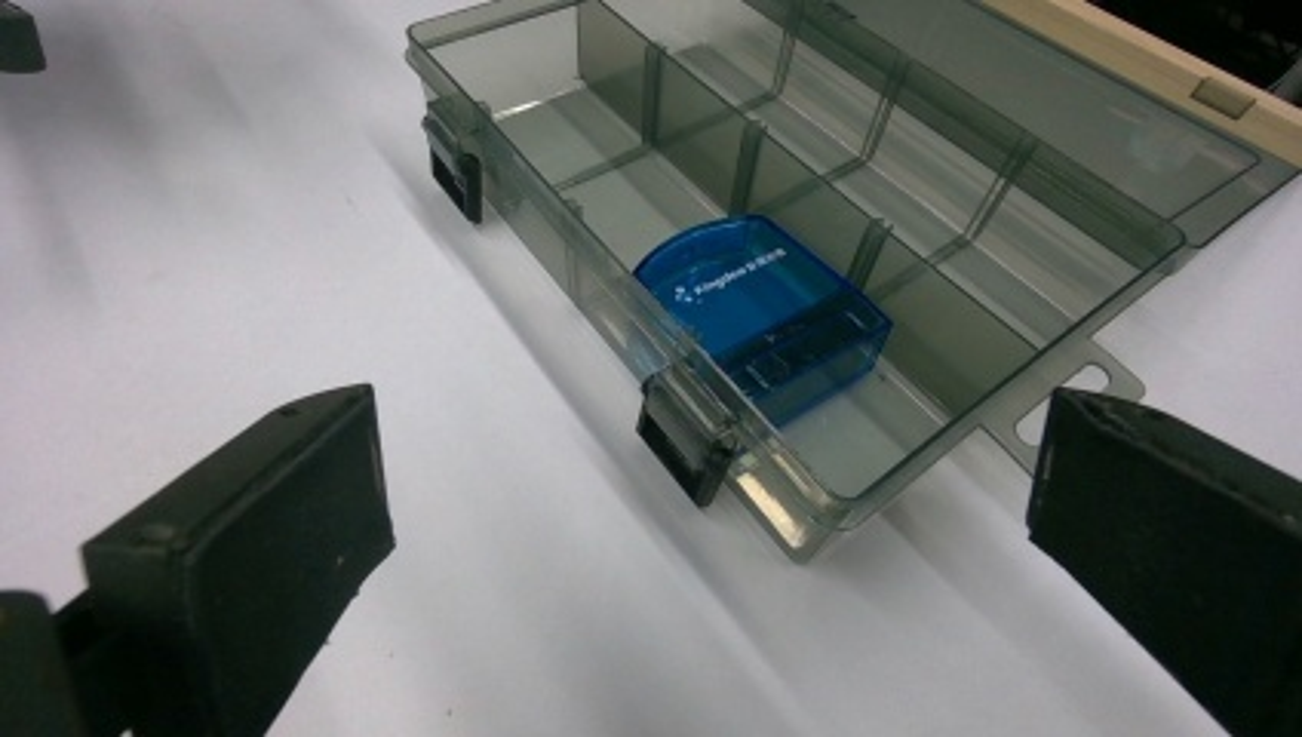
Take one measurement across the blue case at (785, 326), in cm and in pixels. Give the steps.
True size ≈ 6.3 cm
Edges: (689, 230), (845, 386)
Size in the image = √((845 - 689)² + (386 - 230)²) = 221 px
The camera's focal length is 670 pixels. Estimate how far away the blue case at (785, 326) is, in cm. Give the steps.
Depth = focal length · true size / size in the image = 670 · 6.3 / 221 = 19.1 cm
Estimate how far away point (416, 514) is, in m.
0.164
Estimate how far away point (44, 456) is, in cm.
16.8
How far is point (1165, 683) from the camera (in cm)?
14.9
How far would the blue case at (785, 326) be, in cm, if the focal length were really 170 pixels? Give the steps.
Depth = focal length · true size / size in the image = 170 · 6.3 / 221 = 4.8 cm
